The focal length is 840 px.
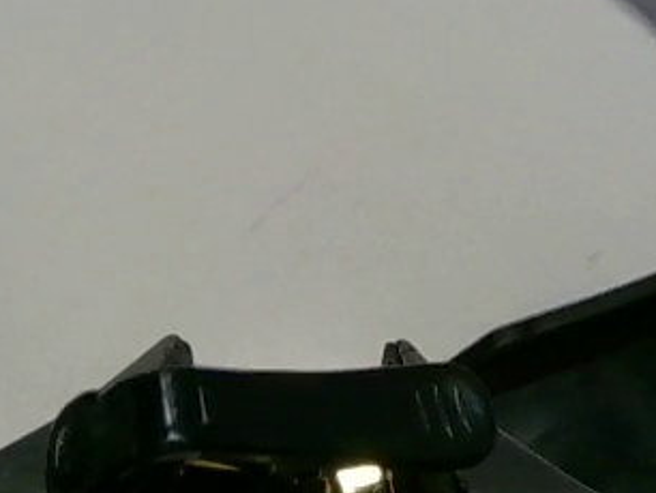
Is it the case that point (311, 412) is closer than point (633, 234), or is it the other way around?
point (311, 412)

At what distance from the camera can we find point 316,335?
1.479ft

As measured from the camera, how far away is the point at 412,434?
82mm

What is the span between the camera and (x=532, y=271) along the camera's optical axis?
48.0cm

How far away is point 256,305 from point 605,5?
0.336m

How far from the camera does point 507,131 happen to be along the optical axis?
529mm

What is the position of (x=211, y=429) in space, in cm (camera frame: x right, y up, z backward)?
(-1.1, -1.7, -7.7)

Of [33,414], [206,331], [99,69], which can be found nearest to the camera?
[33,414]

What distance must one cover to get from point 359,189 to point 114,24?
0.652ft

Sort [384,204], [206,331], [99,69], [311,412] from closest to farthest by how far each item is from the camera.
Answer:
1. [311,412]
2. [206,331]
3. [384,204]
4. [99,69]

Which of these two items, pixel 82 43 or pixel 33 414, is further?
pixel 82 43

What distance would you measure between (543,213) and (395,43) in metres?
0.152

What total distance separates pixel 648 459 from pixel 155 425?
396 millimetres

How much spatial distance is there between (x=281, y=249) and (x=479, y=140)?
0.479 feet

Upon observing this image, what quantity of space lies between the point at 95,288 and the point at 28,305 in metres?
0.036

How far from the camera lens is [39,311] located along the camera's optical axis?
44.4 cm

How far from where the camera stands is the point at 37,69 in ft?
1.722

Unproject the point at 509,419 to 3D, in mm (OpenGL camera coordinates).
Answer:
(93, -89, -429)

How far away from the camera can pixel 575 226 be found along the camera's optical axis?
1.634ft

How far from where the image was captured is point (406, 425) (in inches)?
3.24

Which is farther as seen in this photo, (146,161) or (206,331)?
(146,161)

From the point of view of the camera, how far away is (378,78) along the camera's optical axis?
1.778 feet

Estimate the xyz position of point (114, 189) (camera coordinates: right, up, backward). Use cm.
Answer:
(-12.3, 3.3, -48.5)
